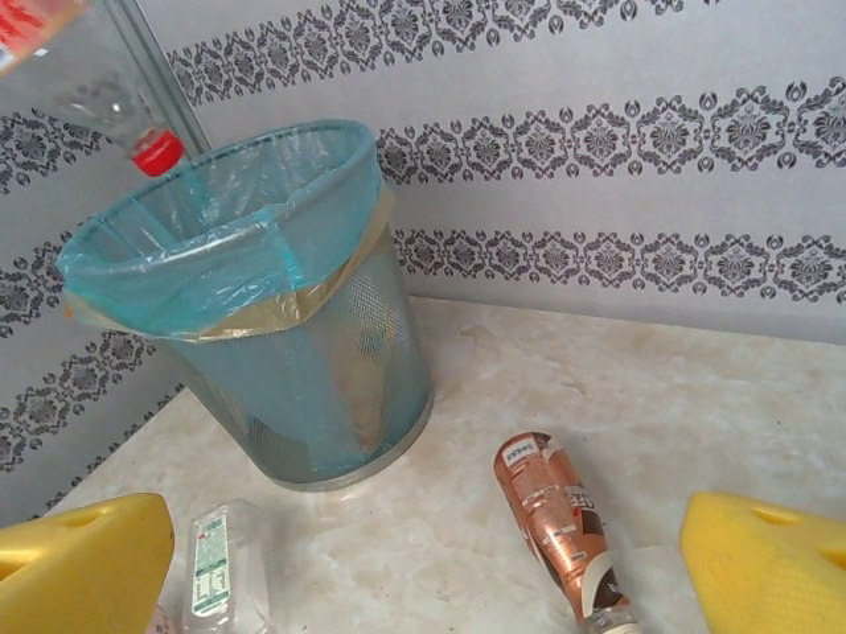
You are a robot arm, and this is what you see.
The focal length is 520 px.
[request] Turn the photo upside down with a half-turn. Is the copper-labelled bottle at (x=553, y=518) then to the right or left of the held bottle at (x=79, y=66)?
[reply] left
[request] Which has less clearance from the photo's top edge, the held bottle at (x=79, y=66) or the copper-labelled bottle at (x=553, y=518)?
[reply] the held bottle
[request] Suppose the arm on whichever side of the frame is closer handles the held bottle at (x=79, y=66). Is that the right-side arm?
[reply] no
[request] Would `dist(the copper-labelled bottle at (x=553, y=518)) < dist(the held bottle at (x=79, y=66))` evaluate to true, with dist measured from the camera?
[reply] no
